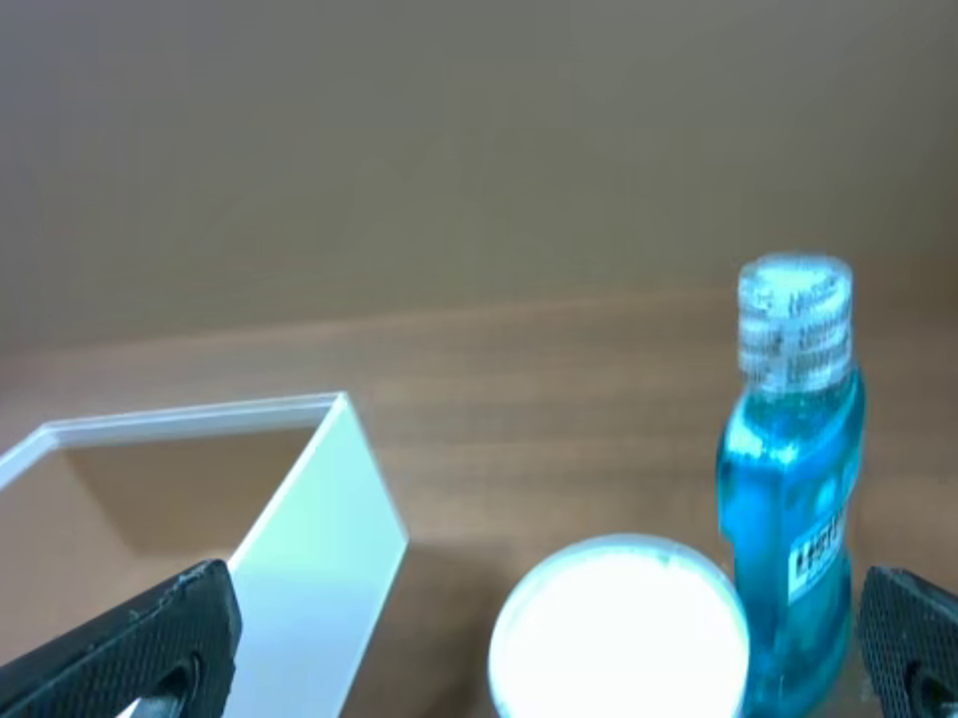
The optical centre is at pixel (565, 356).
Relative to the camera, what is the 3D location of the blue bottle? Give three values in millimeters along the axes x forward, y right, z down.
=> (187, 67, 20)
